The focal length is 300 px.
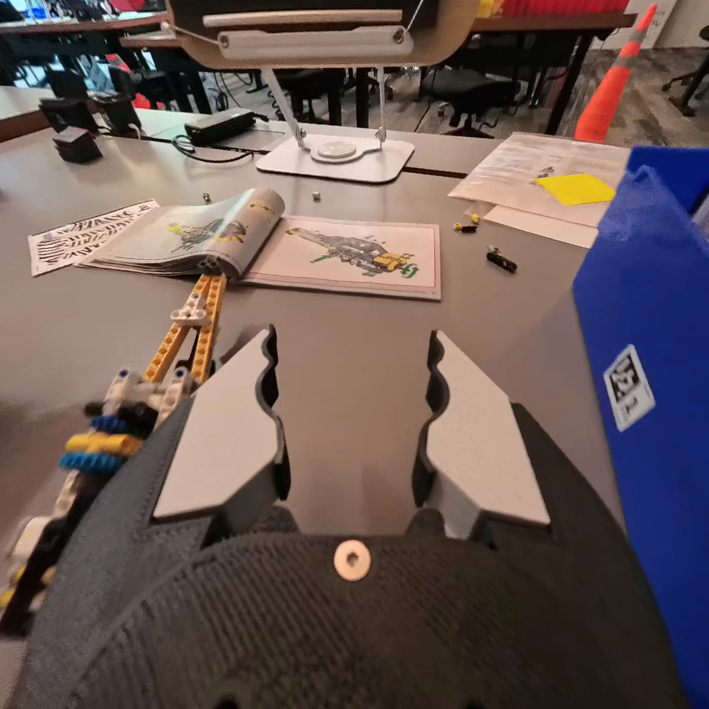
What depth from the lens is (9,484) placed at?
174 millimetres

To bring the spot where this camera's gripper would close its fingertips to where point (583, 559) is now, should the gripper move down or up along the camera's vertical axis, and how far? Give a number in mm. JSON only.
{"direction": "down", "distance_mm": 51}

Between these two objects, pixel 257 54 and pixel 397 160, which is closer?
pixel 257 54

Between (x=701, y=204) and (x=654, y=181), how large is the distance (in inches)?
2.81

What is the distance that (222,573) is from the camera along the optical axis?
4.8cm

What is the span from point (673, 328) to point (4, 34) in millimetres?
3571

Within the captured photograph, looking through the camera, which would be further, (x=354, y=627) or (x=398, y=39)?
(x=398, y=39)

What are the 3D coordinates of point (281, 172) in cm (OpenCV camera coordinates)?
(-11.1, -27.6, 45.1)

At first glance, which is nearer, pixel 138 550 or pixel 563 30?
pixel 138 550

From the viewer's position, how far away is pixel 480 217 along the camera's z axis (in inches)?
13.62

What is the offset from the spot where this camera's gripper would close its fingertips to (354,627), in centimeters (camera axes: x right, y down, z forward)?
(0.0, 5.4, -11.0)

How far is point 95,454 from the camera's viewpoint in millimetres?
122

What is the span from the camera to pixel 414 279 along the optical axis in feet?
0.91

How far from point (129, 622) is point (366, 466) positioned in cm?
13.9

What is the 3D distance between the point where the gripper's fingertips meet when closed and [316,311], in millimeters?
113

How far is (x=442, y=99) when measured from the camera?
5.872 feet

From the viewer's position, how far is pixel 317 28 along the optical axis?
320 millimetres

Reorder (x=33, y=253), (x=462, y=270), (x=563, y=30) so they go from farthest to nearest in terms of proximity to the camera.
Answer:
(x=563, y=30) > (x=33, y=253) > (x=462, y=270)

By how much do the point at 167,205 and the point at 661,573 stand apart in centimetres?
54.7

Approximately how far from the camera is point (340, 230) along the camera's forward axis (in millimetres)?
335

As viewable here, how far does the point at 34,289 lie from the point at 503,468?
42.2 cm

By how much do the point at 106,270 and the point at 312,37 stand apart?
1.062 ft

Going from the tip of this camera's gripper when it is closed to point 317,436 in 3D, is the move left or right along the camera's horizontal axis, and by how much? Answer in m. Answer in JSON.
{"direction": "left", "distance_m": 0.024}

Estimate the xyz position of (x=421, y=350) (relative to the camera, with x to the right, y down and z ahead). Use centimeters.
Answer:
(5.1, -0.3, 22.6)

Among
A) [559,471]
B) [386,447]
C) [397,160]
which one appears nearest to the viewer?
[559,471]

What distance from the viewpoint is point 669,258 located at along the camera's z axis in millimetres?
143

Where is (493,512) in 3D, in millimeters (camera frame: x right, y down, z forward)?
(28, 33, 61)
